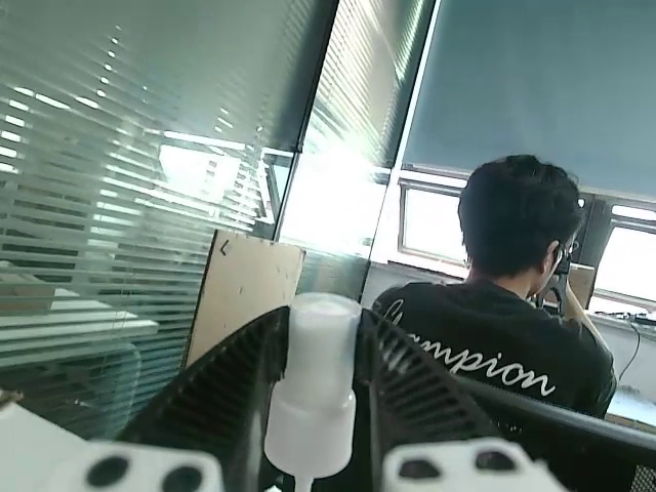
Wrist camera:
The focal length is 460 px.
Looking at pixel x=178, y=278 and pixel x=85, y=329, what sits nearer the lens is pixel x=85, y=329.
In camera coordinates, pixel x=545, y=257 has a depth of 30 inches.
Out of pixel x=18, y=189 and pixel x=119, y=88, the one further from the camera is pixel x=119, y=88.
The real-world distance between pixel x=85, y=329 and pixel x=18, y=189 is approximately 10 inches.
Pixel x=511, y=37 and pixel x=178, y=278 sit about 69 inches from each other.
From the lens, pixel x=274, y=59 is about 41 inches away.
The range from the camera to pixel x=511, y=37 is 77 inches.
